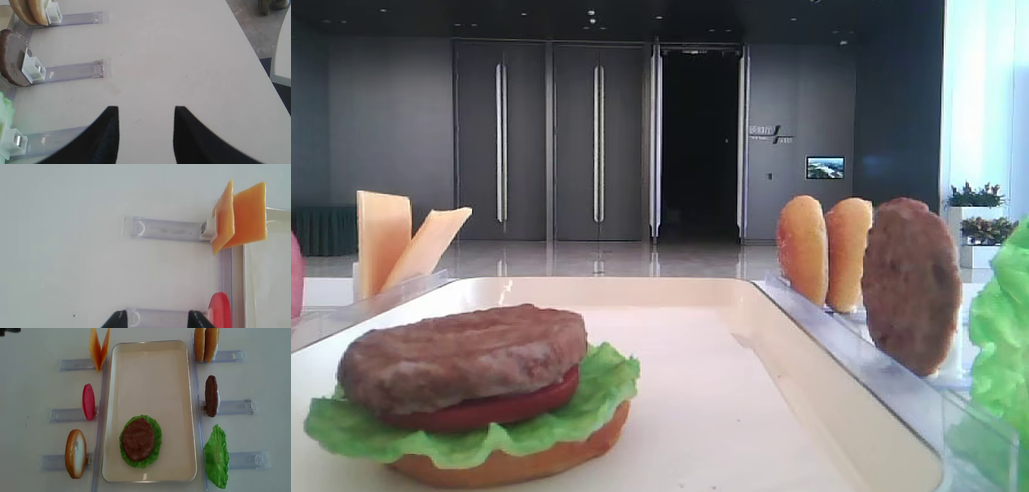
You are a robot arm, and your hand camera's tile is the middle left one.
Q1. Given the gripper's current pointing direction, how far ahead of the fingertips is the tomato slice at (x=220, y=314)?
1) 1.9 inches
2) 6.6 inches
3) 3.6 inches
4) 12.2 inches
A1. 2) 6.6 inches

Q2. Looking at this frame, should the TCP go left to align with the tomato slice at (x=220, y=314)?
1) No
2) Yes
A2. 1) No

